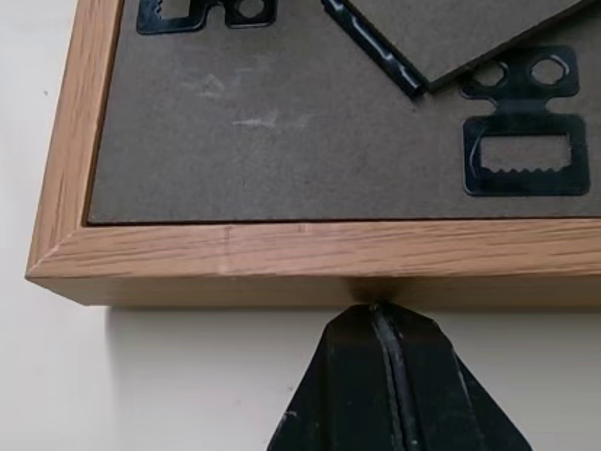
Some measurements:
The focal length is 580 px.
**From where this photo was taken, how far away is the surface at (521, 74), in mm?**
The camera is 98 millimetres from the surface at (521, 74).

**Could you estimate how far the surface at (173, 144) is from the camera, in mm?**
It's roughly 102 millimetres from the lens.

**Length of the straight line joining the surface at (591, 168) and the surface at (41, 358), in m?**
Looks like 0.107 metres.

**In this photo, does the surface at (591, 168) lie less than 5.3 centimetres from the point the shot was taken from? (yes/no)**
no

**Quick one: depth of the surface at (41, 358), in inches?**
Estimated at 4.5 inches.

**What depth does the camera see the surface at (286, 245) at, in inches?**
About 3.5 inches from the camera.

